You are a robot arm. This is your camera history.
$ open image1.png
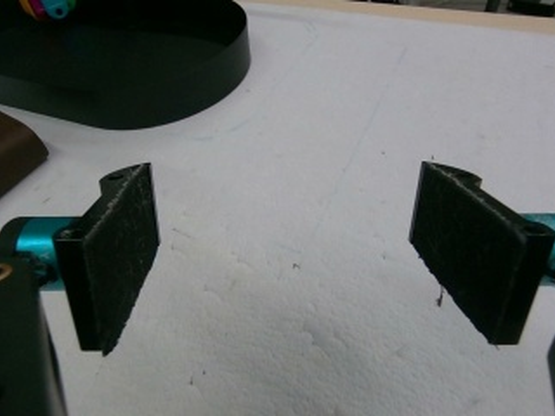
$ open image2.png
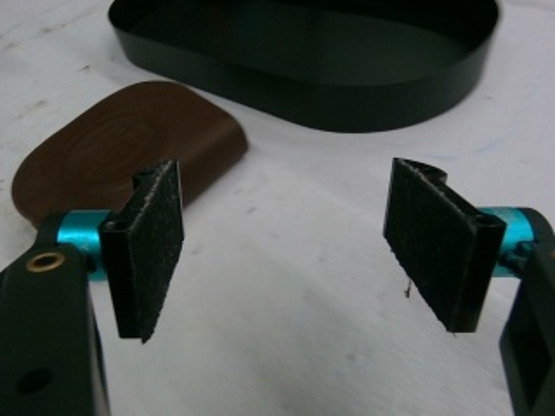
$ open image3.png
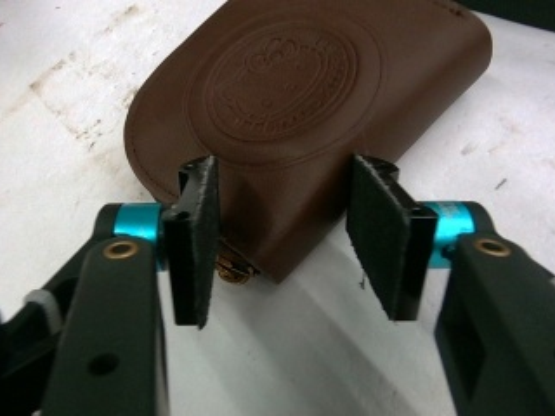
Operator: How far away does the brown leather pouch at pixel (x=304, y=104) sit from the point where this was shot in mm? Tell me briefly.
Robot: Around 102 millimetres.
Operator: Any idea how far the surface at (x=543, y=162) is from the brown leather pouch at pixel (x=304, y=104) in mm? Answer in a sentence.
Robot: The distance is about 74 millimetres.
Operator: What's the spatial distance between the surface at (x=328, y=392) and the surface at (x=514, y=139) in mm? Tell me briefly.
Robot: Best guess: 94 millimetres.
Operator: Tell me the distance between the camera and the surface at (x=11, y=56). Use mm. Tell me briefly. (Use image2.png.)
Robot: About 341 millimetres from the camera.
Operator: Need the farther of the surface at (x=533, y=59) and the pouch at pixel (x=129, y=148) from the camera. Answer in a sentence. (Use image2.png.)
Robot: The farther one is the surface at (x=533, y=59).
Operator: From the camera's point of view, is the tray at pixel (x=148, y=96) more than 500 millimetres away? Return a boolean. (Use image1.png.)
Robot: false
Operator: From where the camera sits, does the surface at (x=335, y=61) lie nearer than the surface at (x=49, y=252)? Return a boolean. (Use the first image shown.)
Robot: false
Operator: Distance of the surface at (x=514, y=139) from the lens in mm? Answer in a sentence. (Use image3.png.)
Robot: That's 121 millimetres.
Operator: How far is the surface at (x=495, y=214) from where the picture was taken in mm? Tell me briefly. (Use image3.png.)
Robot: 111 millimetres from the camera.
